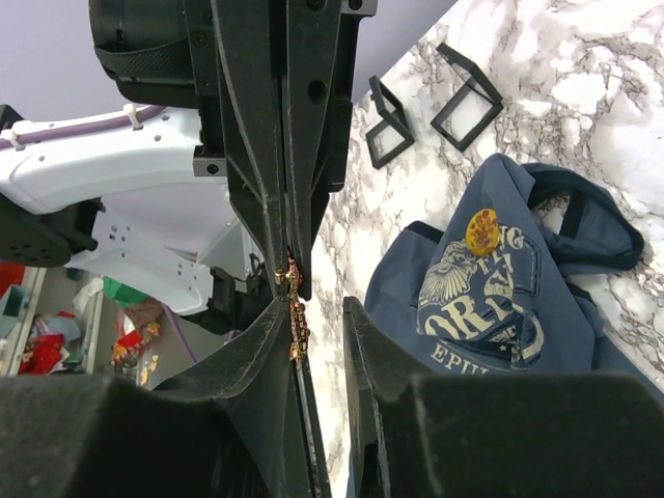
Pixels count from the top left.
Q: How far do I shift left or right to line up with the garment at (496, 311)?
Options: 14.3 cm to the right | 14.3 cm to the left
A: 14.3 cm to the right
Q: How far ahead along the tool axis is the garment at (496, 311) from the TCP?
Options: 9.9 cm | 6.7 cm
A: 9.9 cm
